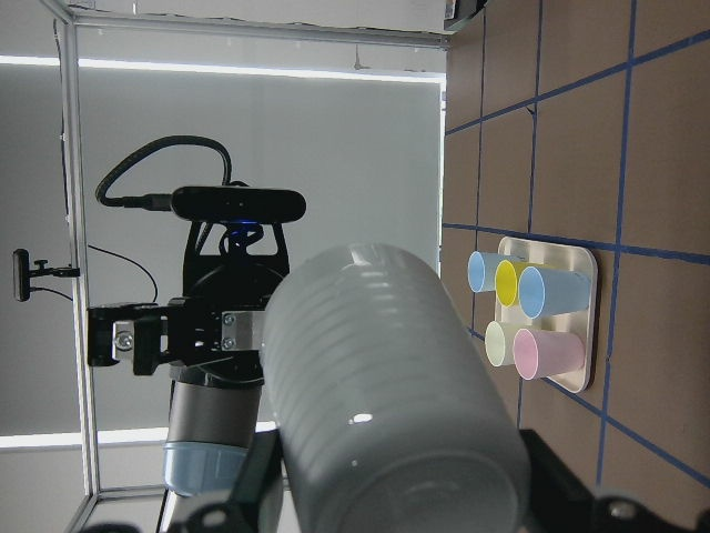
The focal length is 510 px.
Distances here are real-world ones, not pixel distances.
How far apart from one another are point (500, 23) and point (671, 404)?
776 mm

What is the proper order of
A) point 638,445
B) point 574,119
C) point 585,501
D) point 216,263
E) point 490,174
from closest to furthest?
point 585,501
point 216,263
point 638,445
point 574,119
point 490,174

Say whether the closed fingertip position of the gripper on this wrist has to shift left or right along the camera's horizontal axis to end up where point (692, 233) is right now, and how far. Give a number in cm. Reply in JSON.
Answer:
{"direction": "right", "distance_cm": 35.5}

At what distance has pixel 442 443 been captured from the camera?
0.120 meters

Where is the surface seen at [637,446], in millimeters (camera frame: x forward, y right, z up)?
(654, 353, -235)

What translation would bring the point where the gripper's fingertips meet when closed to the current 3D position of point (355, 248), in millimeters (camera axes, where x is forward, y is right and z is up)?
(17, -13, 65)

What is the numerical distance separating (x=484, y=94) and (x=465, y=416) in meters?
1.088

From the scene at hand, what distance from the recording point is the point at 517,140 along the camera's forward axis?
0.960 meters

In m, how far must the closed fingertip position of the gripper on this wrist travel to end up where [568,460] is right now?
0.766

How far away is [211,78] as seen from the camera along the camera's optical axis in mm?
1418

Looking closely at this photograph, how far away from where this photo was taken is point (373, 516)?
0.411ft

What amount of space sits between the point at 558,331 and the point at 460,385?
75.7 cm

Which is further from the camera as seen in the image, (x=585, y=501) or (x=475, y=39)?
(x=475, y=39)

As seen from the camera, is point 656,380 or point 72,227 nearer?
point 656,380

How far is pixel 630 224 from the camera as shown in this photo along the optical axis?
66.3 cm

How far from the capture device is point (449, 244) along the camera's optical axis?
1323 mm

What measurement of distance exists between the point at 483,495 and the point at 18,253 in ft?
3.857

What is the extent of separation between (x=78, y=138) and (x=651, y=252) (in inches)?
44.88

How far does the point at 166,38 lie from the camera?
4.259 feet

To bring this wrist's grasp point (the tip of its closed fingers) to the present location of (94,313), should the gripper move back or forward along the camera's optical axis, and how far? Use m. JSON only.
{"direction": "forward", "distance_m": 0.073}

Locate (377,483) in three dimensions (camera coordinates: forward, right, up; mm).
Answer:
(121, 4, -52)

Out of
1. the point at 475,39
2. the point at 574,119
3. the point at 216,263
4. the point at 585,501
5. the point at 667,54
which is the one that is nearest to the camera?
the point at 585,501

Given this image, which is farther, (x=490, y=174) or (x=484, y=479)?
(x=490, y=174)

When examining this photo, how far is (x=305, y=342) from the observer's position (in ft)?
0.501

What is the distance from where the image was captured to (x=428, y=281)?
173mm

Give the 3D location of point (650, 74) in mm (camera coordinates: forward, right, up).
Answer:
(624, 353, 230)

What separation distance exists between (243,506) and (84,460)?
53.15 inches
